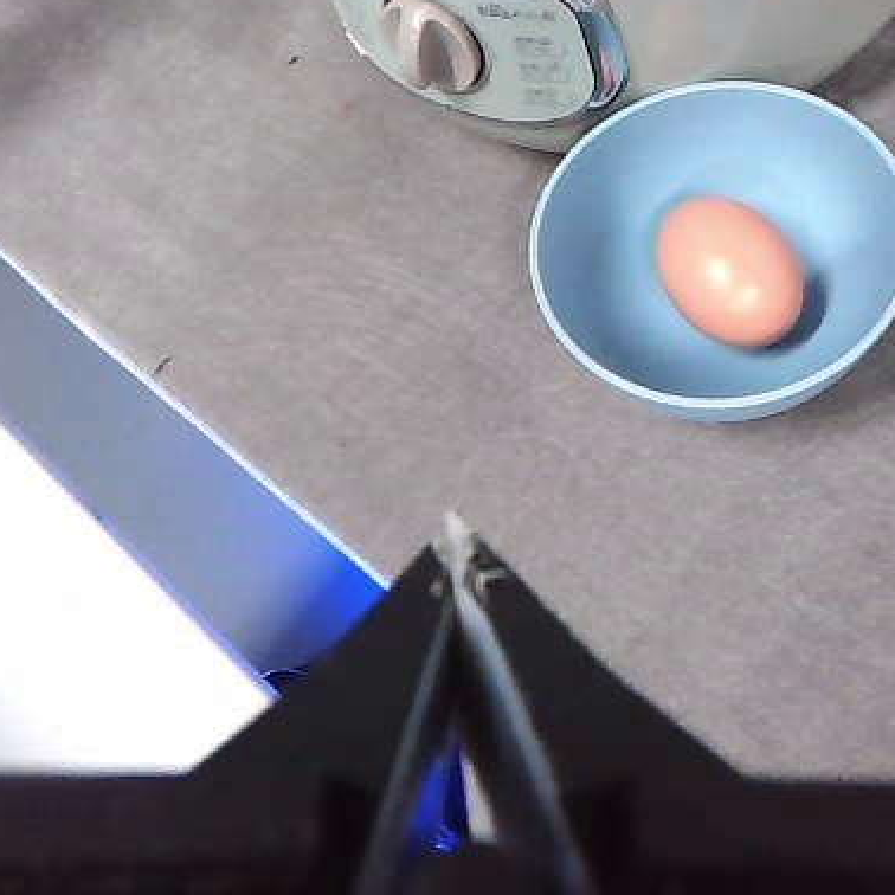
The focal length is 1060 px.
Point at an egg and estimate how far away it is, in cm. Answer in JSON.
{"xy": [732, 275], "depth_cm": 35.1}
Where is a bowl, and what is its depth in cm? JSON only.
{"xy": [763, 145], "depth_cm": 37.1}
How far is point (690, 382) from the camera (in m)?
0.361
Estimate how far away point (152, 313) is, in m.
0.448
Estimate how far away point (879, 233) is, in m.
0.345
